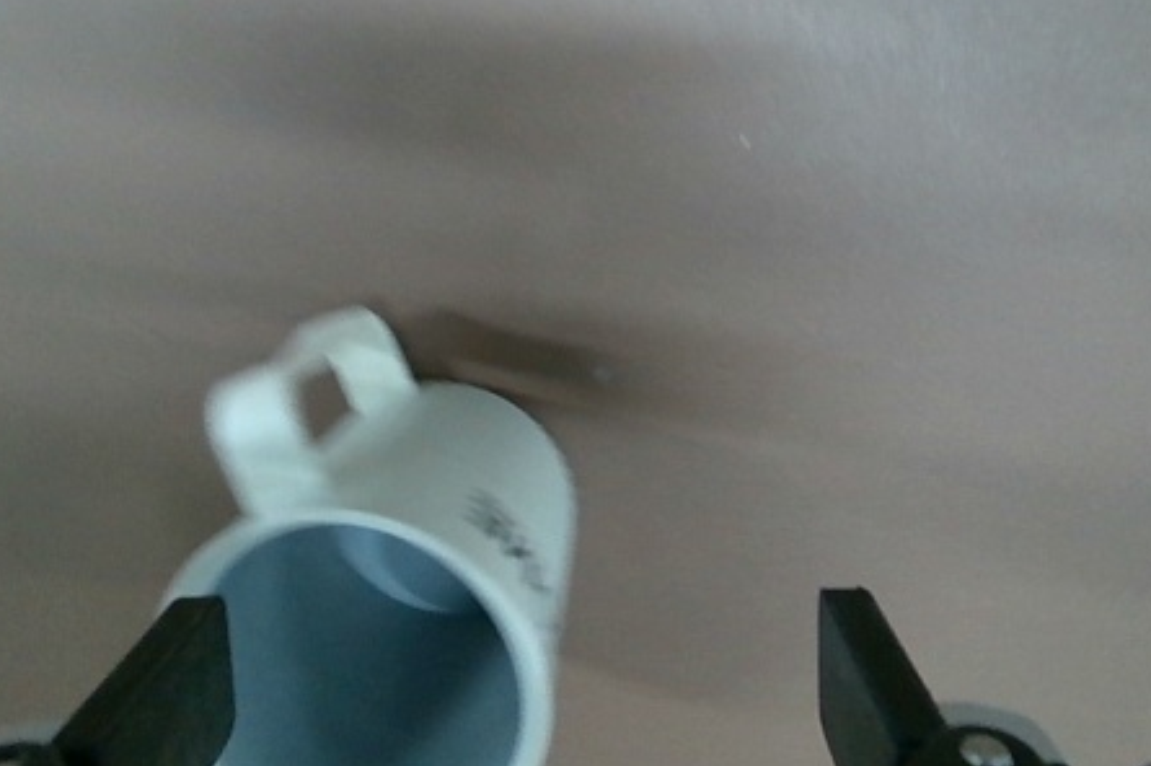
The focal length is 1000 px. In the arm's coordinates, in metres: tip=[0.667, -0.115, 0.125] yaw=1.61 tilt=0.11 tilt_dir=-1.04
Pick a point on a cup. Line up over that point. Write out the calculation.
Cup: pixel (389, 573)
Going straight down, the gripper lands at: (594, 371)
Offset right in the image ≈ -0.062 m
Offset up in the image ≈ -0.062 m
Image right, in the arm's axes = (cos(yaw), sin(yaw)) = (cos(1.61), sin(1.61)) = (-0.039, 0.999)
Image up, in the arm's axes = (-sin(yaw), cos(yaw)) = (-0.999, -0.039)
Move = offset right × image right + offset up × image up = -0.062 × (-0.039, 0.999) + (-0.062) × (-0.999, -0.039) = (0.064, -0.060) m
New position = tip + move = (0.667, -0.115) + (0.064, -0.060) = (0.731, -0.175) m
Length of the move = √(0.064² + (-0.060)²) = 0.088 m
Already lined up (within 0.02 m)? 0.088 ≥ 0.02, so no
